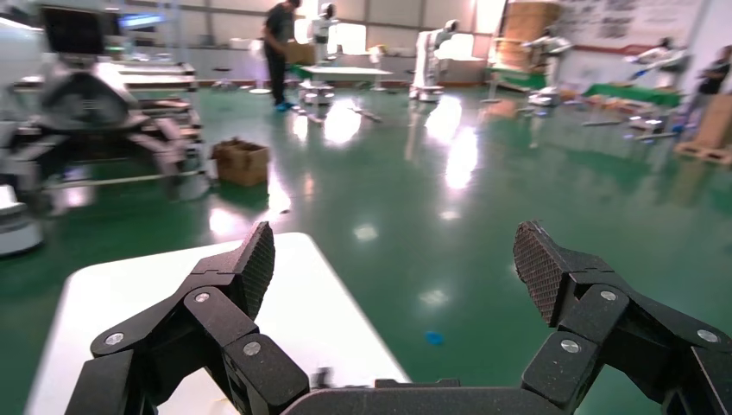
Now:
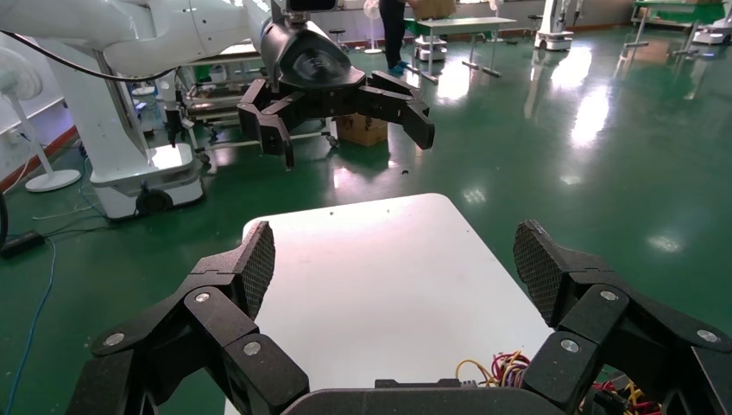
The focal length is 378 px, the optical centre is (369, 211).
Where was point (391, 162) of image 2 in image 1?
[271, 203]
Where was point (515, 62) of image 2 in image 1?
[395, 110]
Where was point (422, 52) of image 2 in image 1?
[308, 95]
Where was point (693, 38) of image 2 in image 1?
[529, 100]
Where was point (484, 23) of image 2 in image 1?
[365, 73]
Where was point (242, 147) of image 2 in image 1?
[103, 185]
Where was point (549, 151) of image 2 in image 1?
[422, 191]
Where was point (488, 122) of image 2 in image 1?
[369, 163]
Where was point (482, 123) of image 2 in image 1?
[363, 164]
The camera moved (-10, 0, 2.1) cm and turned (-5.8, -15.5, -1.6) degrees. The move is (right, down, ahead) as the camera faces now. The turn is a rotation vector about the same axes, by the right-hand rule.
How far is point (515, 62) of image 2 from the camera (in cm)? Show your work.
In image 1: (395, 110)
Lens distortion: small
Without the rotation = (395, 110) rotated by (5.8, 15.5, 1.6) degrees = (509, 62)
Disparity in x = 509 - 515 = -6 px, too small to triangulate
Estimated depth ≈ 560.8 cm
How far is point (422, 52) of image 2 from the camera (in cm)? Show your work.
In image 1: (308, 95)
Lens distortion: small
Without the rotation = (308, 95) rotated by (5.8, 15.5, 1.6) degrees = (415, 52)
Disparity in x = 415 - 422 = -7 px, too small to triangulate
Estimated depth ≈ 560.0 cm
